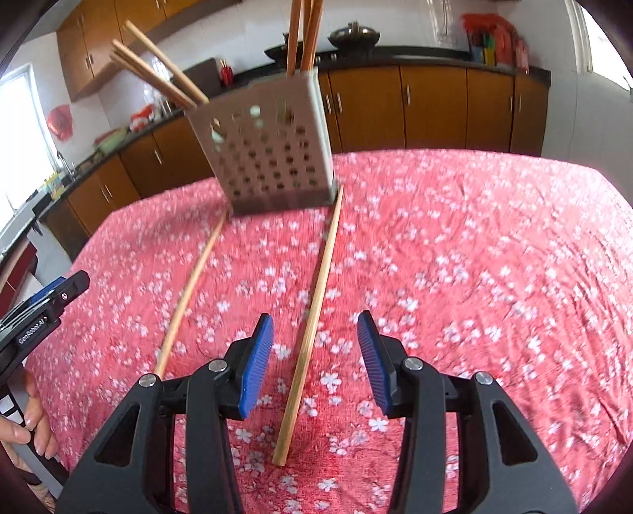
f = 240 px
Of point [477, 284] and point [419, 101], the camera is closer to point [477, 284].
The camera sees point [349, 453] at a depth of 10cm.
From the lens, point [169, 358] is about 16cm away.
The z-distance from the camera to point [309, 407] is 12cm.
From the lens, point [500, 248] is about 17cm away.
From where the picture was taken, point [237, 138] is about 20cm away.
In the real scene, point [477, 284] and point [169, 358] are separated by 24cm, point to point.
